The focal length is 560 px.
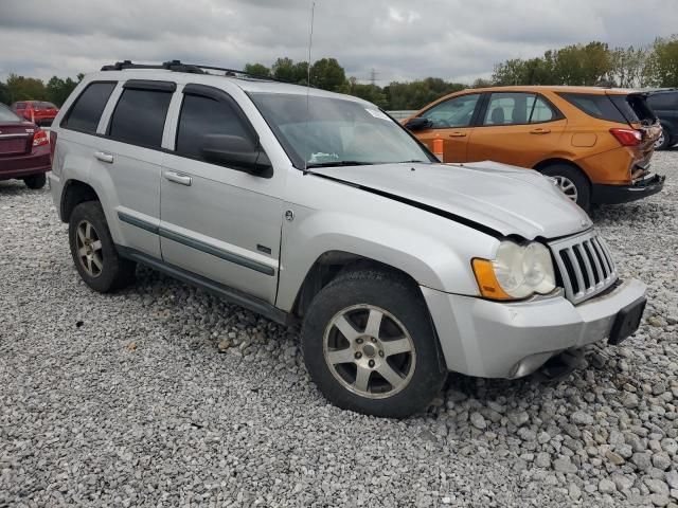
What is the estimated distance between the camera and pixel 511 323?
2371mm

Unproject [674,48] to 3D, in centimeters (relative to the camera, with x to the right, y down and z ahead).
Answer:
(2795, -1718, 4650)

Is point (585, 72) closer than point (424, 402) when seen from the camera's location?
No

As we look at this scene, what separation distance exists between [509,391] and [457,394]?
31 centimetres

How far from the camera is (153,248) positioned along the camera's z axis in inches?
151

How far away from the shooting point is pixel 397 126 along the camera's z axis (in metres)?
4.24

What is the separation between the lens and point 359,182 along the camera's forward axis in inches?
114

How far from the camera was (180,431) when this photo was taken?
2746mm

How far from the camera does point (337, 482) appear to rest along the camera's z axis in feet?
7.95

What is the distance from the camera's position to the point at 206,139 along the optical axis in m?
3.15

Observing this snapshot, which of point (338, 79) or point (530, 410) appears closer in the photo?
point (530, 410)

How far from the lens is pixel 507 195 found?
9.61ft

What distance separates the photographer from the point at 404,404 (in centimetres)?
272

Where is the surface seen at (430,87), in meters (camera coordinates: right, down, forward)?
(8.51, -15.50, 51.81)

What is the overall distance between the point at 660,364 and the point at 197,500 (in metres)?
2.81

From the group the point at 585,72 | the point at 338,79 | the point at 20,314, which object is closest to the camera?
the point at 20,314

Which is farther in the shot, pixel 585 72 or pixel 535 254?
pixel 585 72

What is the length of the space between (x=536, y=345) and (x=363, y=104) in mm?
2449

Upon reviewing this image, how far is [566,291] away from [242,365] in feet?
6.33

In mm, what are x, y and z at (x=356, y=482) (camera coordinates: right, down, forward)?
(76, 993, 2426)

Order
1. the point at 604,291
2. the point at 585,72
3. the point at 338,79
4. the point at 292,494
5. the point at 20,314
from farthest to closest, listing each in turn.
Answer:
the point at 585,72 > the point at 338,79 > the point at 20,314 > the point at 604,291 > the point at 292,494

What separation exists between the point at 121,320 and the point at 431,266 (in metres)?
2.58

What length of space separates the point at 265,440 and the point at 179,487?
0.46 metres
